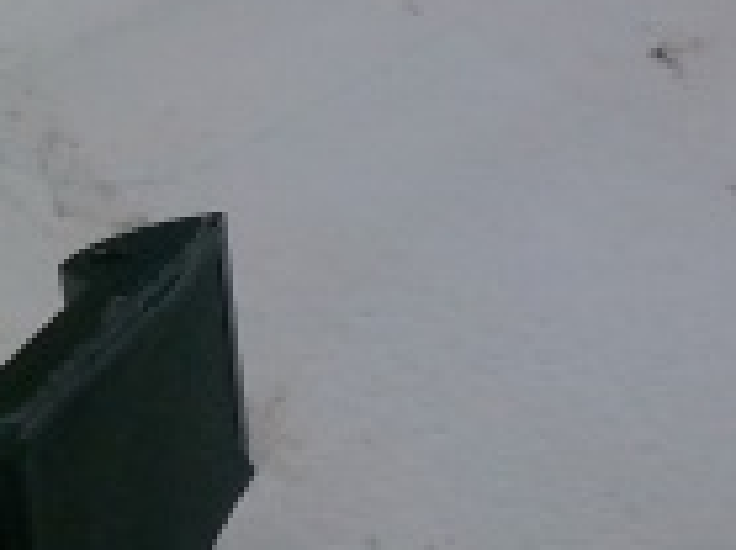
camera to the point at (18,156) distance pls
23.5cm or so.
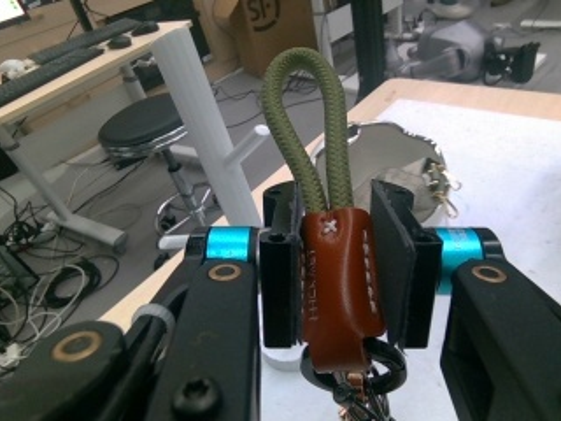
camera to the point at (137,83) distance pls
176.0cm or so.
